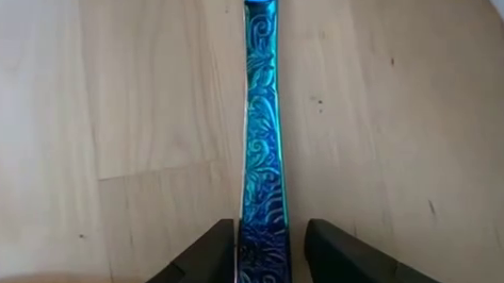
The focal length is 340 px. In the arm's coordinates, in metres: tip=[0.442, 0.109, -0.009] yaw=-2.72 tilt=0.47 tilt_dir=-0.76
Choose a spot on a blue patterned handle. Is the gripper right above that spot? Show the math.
Blue patterned handle: pixel (261, 148)
Spot straight below the gripper: (275, 238)
Gap right in the picture: about -0.003 m
Gap up in the picture: about 0.027 m
Picture right, in the arm's axes = (cos(yaw), sin(yaw)) = (cos(-2.72), sin(-2.72)) = (-0.912, -0.409)
Picture up, in the arm's axes = (-sin(yaw), cos(yaw)) = (0.409, -0.912)
Move = gap right * picture right + gap up * picture up = -0.003 * (-0.912, -0.409) + 0.027 * (0.409, -0.912) = (0.014, -0.023) m
Goal = tip + move = (0.442, 0.109) + (0.014, -0.023) = (0.456, 0.086) m
Distance to move = sqrt(0.014^2 + (-0.023)^2) = 0.027 m
Lined up (within 0.02 m)? 0.027 >= 0.02, so no
